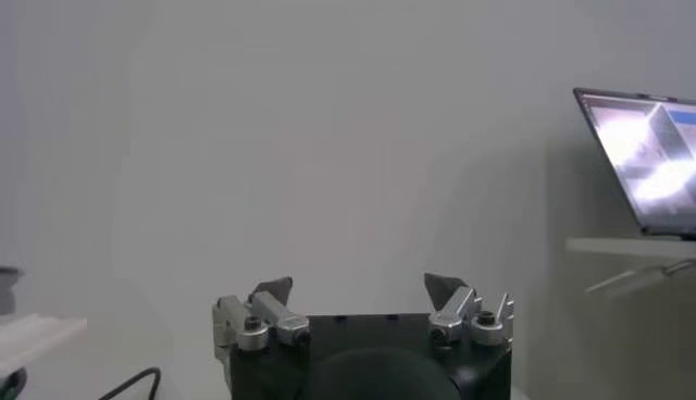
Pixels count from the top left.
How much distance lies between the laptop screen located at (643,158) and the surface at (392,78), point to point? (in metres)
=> 0.403 m
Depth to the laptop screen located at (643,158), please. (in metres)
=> 0.541 m
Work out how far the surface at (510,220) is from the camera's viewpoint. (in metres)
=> 0.587 m
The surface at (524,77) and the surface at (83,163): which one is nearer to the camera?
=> The surface at (83,163)
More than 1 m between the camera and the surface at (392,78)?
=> Nope
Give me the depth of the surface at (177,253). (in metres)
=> 0.496 m
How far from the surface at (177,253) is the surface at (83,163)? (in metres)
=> 0.178 m
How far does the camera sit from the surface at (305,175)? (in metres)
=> 0.531 m
